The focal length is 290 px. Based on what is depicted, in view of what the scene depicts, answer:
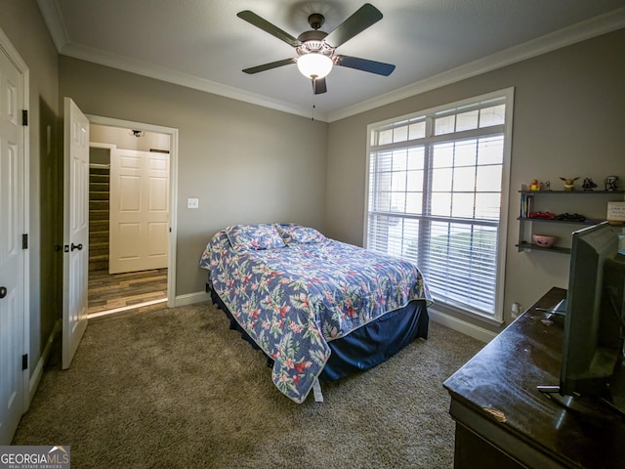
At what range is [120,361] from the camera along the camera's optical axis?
233cm

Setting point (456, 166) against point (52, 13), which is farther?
point (456, 166)

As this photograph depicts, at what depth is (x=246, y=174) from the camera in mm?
3904

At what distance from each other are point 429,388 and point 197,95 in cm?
377

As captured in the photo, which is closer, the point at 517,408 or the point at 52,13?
the point at 517,408

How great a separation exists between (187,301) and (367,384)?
2413 mm

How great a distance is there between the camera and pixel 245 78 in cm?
329

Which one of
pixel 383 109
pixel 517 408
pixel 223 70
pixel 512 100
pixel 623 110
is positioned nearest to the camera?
pixel 517 408

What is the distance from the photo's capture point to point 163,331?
9.38 ft

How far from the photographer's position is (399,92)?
3.46 meters

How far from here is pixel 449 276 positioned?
10.2 ft

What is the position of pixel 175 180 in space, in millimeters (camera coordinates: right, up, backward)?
(-1587, 627, -3363)

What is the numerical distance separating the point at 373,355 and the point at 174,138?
3.09 meters

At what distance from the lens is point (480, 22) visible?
2.16m

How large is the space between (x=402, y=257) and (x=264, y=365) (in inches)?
82.9

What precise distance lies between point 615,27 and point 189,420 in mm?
3876

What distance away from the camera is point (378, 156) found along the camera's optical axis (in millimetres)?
3879

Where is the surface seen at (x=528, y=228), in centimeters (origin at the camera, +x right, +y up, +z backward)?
(188, 6, -253)

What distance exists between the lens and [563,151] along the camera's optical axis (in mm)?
2324

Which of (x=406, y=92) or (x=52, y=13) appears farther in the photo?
(x=406, y=92)

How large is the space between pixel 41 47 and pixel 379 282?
3062mm

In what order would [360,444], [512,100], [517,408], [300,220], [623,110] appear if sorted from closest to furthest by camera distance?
[517,408] < [360,444] < [623,110] < [512,100] < [300,220]

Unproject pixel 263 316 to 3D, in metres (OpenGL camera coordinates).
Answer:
(-0.37, -0.62, -2.20)
